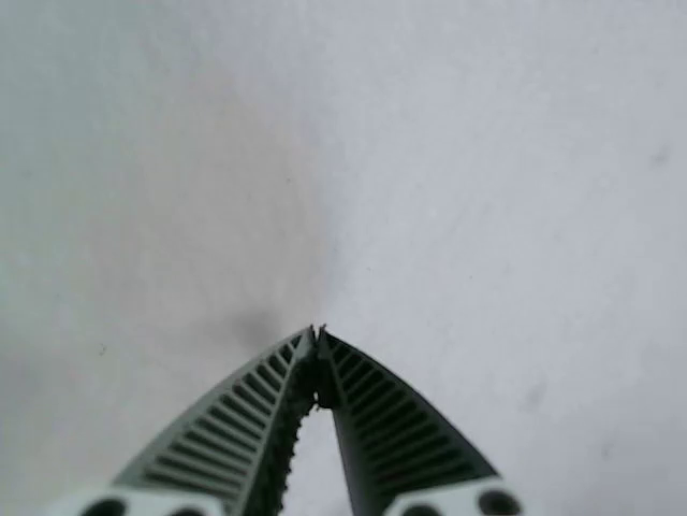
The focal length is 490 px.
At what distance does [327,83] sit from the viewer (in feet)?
0.410

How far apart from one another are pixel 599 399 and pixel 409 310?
0.211 feet

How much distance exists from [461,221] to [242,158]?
6.1cm

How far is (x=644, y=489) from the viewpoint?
148 mm

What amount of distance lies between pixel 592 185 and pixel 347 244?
0.231ft

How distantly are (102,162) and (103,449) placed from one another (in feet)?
0.245

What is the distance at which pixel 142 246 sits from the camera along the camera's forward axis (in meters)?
0.125

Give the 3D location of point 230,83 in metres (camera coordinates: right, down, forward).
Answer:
(-0.025, -0.042, 0.122)

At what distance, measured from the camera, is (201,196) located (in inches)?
4.92

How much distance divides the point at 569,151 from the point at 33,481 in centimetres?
16.9

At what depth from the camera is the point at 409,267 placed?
0.438 ft

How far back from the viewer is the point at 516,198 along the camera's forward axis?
135mm

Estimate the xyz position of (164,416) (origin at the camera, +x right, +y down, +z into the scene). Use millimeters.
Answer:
(-44, 43, 130)

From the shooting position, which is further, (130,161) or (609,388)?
(609,388)

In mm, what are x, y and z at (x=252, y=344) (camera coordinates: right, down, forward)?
(-21, 25, 131)

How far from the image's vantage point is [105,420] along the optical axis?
0.425 feet

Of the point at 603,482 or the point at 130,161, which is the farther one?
the point at 603,482

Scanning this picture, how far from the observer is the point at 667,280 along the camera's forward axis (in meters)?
0.143

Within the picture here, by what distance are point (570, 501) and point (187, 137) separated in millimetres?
151

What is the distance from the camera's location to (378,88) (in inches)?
4.98
